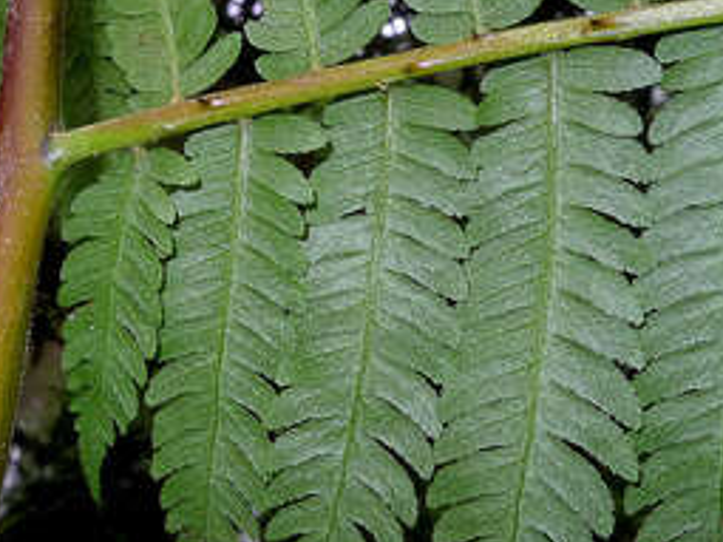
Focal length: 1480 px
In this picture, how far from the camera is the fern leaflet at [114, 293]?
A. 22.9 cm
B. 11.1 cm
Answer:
A. 22.9 cm
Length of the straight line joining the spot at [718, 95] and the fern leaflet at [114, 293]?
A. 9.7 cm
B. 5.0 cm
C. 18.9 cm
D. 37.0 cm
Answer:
A. 9.7 cm
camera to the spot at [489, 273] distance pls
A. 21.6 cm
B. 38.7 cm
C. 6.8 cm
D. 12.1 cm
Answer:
A. 21.6 cm
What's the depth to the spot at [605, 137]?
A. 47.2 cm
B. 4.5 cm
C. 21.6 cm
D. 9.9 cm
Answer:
C. 21.6 cm
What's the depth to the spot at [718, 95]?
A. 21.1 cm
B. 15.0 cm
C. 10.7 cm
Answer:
A. 21.1 cm
